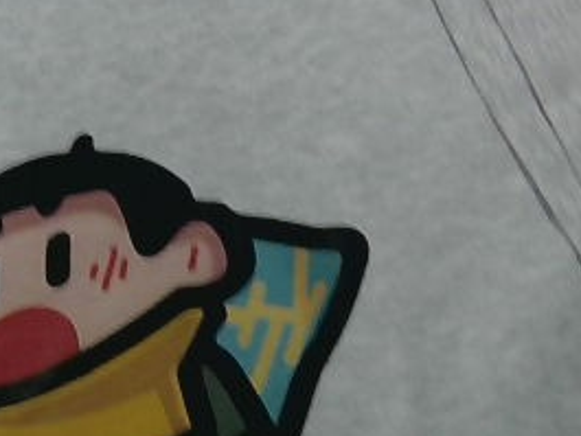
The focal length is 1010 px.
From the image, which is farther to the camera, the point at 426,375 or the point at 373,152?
the point at 373,152

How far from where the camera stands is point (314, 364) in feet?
0.984

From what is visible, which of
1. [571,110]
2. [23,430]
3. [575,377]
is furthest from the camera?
[23,430]

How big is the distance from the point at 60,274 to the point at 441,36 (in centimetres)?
14.6

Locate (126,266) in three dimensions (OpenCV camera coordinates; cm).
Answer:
(-5.4, 1.6, 33.0)

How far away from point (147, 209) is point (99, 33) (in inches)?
2.81

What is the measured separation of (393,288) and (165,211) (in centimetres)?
8.2

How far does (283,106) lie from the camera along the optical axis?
330 mm

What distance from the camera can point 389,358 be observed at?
11.54 inches

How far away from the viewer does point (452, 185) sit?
0.998 feet

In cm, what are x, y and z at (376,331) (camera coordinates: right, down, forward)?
(2.5, 3.4, 29.7)

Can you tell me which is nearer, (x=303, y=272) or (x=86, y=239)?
(x=303, y=272)

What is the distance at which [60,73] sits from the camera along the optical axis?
0.363 metres

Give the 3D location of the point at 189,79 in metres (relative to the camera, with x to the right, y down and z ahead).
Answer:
(-0.034, -0.046, 0.345)

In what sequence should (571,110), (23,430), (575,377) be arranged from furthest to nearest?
(23,430)
(571,110)
(575,377)

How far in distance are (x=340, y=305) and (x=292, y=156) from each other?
5.2 cm

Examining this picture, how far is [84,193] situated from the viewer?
1.129 ft

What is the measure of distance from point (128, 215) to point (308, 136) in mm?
66

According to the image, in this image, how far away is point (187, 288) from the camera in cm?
32.1

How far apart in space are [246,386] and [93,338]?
56 mm

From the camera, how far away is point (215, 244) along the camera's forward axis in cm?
32.2

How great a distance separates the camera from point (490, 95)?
0.308 meters
